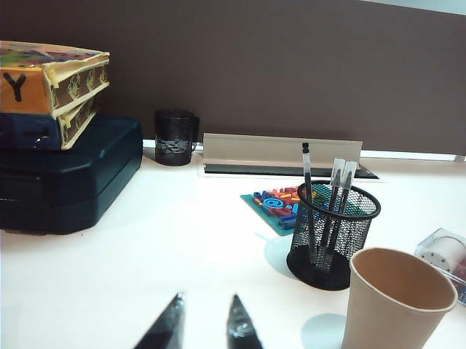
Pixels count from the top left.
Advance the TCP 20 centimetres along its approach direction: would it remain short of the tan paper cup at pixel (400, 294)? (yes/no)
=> no
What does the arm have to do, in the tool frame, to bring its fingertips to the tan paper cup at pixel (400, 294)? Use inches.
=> right 5.9 inches / down 6.1 inches / forward 5.6 inches
